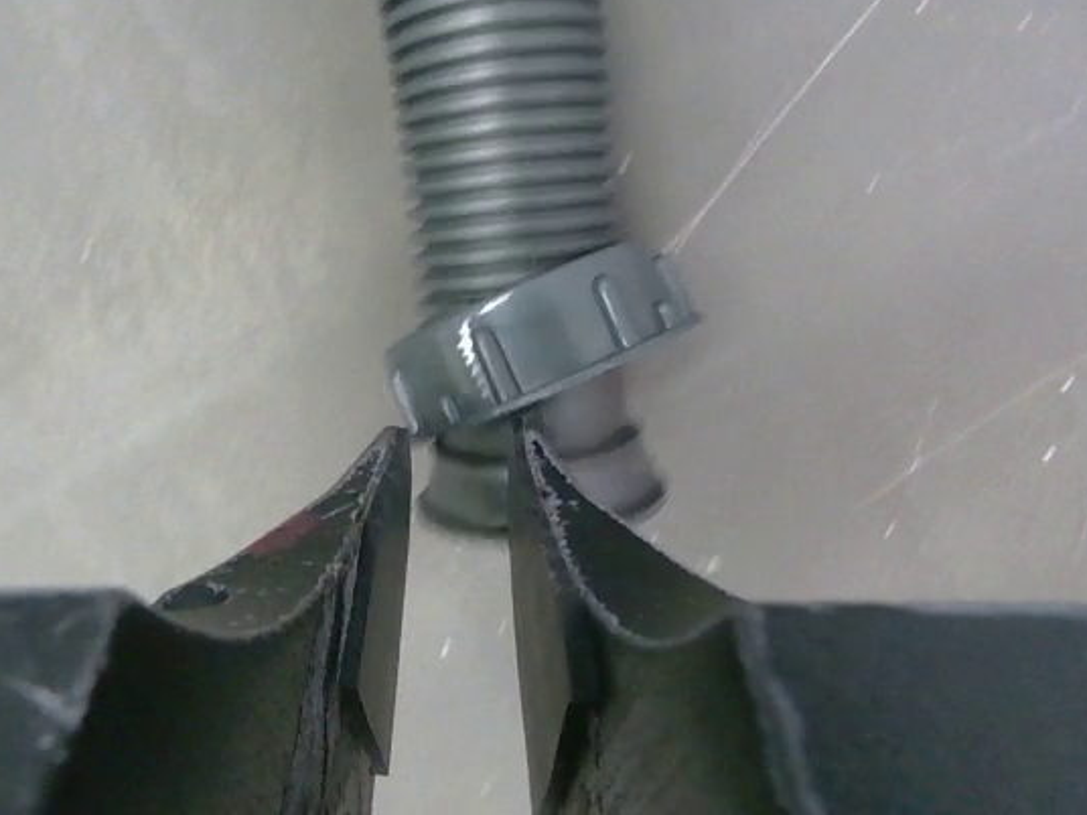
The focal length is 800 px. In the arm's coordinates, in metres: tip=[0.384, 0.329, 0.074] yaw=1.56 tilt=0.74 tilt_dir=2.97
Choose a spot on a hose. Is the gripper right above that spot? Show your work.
Hose: pixel (491, 67)
Going straight down, the gripper lands at: (458, 438)
Error right in the picture ~ 0.006 m
Error up in the picture ~ 0.069 m
Picture right, in the arm's axes = (cos(yaw), sin(yaw)) = (cos(1.56), sin(1.56)) = (0.011, 1.000)
Picture up, in the arm's axes = (-sin(yaw), cos(yaw)) = (-1.000, 0.011)
Move = error right * picture right + error up * picture up = 0.006 * (0.011, 1.000) + 0.069 * (-1.000, 0.011) = (-0.069, 0.007) m
New position = tip + move = (0.384, 0.329) + (-0.069, 0.007) = (0.315, 0.336) m
Distance to move = sqrt((-0.069)**2 + 0.007**2) = 0.069 m
Lined up (within 0.02 m)? 0.069 >= 0.02, so no
